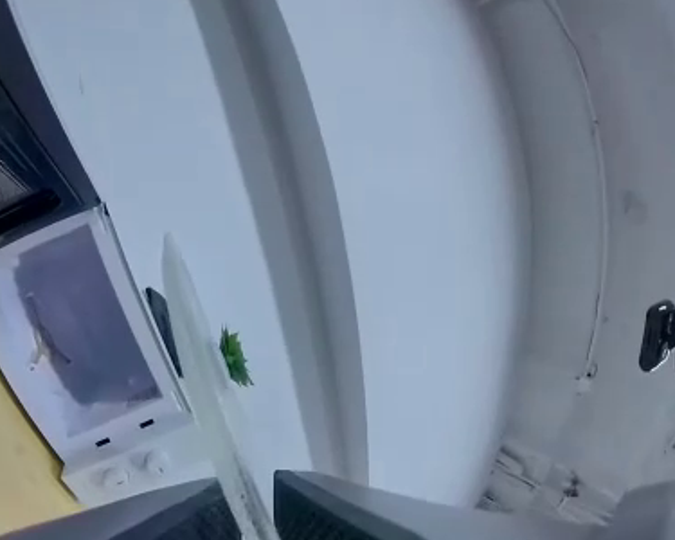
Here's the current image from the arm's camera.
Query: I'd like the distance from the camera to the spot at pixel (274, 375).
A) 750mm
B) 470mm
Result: A
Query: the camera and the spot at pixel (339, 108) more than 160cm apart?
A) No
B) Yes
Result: A
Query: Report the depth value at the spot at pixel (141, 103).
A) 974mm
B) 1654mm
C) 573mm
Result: C
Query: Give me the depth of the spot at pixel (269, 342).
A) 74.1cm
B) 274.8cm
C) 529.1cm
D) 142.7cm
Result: A
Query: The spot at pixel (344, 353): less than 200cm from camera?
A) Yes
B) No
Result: A
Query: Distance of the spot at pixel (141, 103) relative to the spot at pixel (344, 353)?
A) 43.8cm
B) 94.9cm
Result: B
